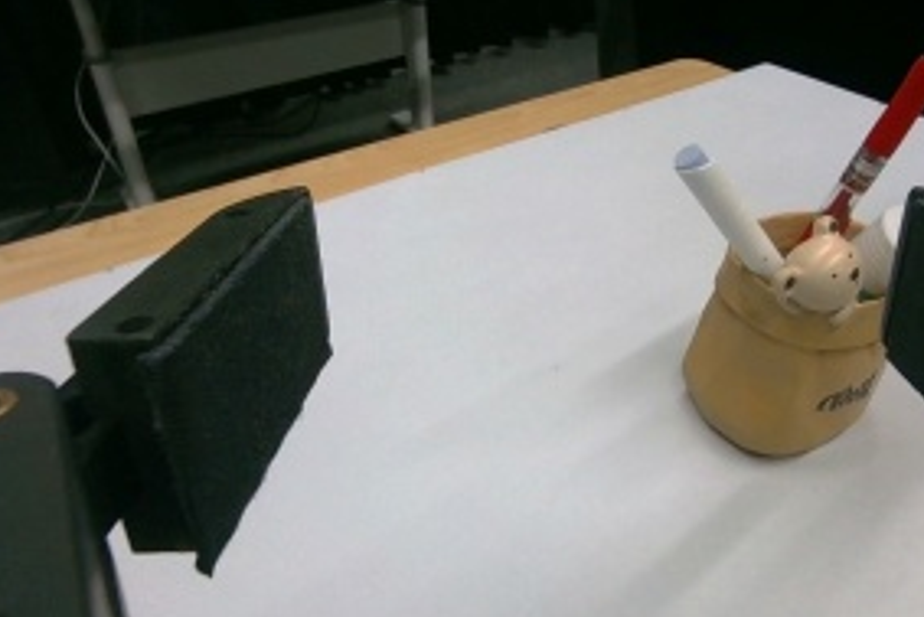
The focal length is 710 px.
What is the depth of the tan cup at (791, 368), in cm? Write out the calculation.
Real size ≈ 7.2 cm
Endpoints: (694, 337), (868, 393)
Apparent size = √((868 − 694)² + (393 − 337)²) = 183 px
Distance from the camera = focal length × real size / apparent size = 710 × 7.2 / 183 = 27.9 cm
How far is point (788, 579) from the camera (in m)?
0.252
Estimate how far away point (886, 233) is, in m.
0.256
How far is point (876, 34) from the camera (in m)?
1.110
